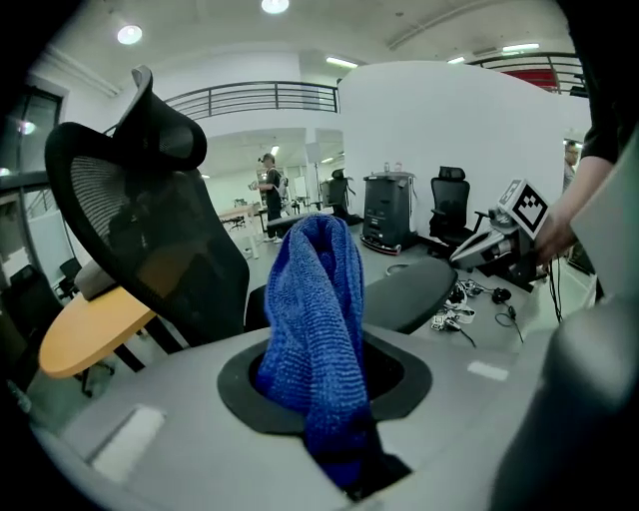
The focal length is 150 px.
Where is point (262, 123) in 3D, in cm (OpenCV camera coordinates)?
(-132.3, -281.5, 261.2)

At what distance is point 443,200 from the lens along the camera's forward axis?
57.52 inches

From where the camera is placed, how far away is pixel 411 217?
1.883m

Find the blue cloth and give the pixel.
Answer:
(318, 309)

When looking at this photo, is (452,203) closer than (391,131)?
Yes

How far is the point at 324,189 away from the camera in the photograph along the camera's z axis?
315.6 centimetres

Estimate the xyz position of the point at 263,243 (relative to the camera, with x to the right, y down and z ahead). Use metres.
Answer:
(-1.155, -0.143, 2.840)

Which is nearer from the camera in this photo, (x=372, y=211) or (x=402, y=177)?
(x=402, y=177)

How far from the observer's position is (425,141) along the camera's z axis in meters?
1.583

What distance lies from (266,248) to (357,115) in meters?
3.376

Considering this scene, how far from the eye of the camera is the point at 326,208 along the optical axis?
2.416m

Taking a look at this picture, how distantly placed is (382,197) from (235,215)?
198.9 centimetres

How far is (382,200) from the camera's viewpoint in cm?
178.2

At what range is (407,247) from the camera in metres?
2.051

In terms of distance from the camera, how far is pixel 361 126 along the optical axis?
8.435ft

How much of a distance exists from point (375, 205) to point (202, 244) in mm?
1973

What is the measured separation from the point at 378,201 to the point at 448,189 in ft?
2.915

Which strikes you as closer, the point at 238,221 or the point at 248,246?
the point at 248,246
